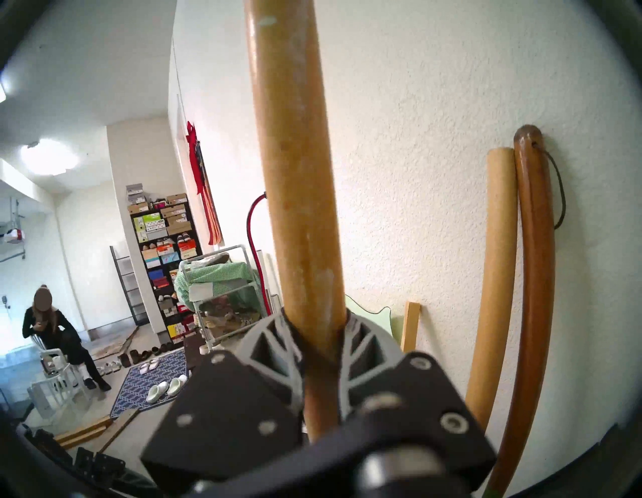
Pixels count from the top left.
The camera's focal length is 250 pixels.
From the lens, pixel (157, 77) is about 2.40 m away.
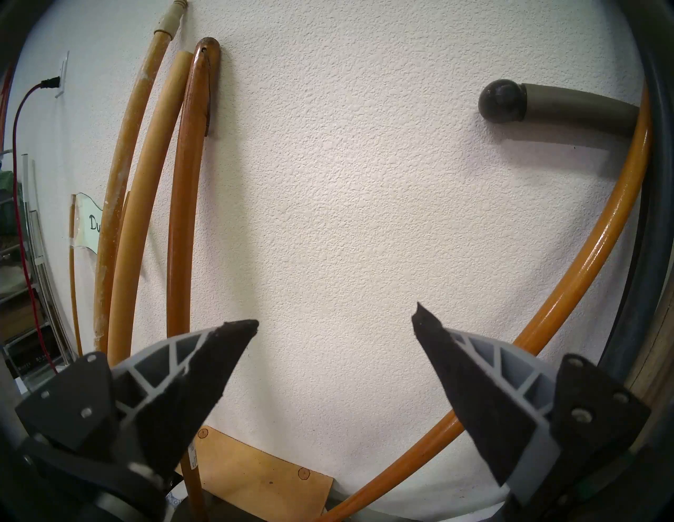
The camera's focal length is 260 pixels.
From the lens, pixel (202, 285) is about 0.43 m away.
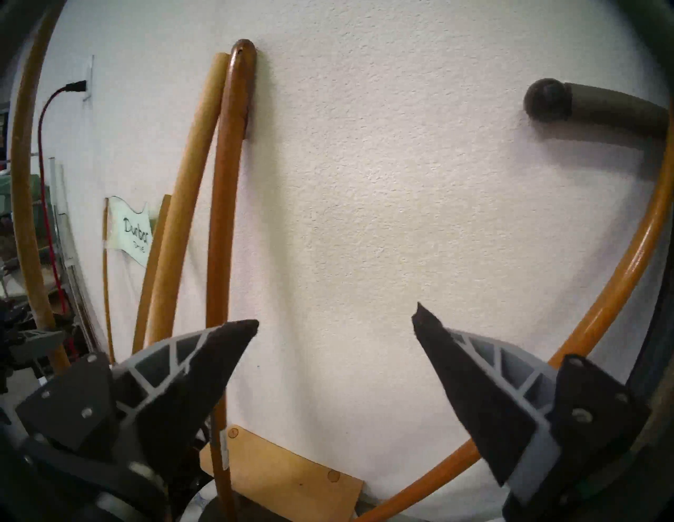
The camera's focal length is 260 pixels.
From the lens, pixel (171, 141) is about 0.42 m away.
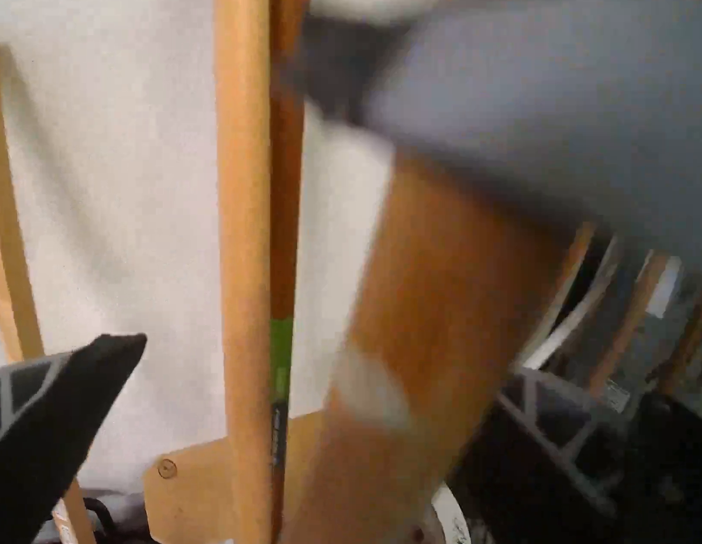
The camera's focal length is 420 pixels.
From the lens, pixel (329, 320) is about 0.56 m away.
